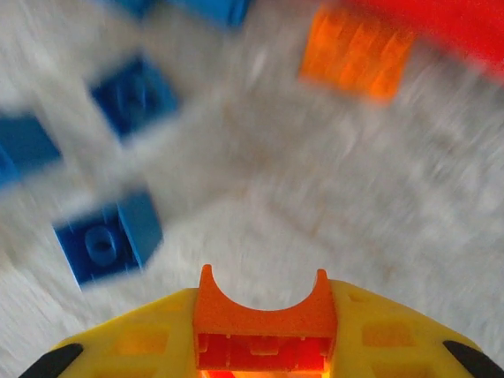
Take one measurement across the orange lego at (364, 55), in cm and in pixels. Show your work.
Real size ≈ 4.7 cm
Endpoints: (309, 37), (403, 68)
Apparent size = √((403 − 309)² + (68 − 37)²) = 99 px
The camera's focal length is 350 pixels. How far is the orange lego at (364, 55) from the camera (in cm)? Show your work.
Distance = focal length × real size ÷ apparent size = 350 × 4.7 ÷ 99 = 16.6 cm
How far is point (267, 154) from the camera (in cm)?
18.9
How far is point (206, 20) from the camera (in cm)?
17.6
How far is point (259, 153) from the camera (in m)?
0.189
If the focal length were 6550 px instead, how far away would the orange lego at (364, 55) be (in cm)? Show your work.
Distance = focal length × real size ÷ apparent size = 6550 × 4.7 ÷ 99 = 311.0 cm
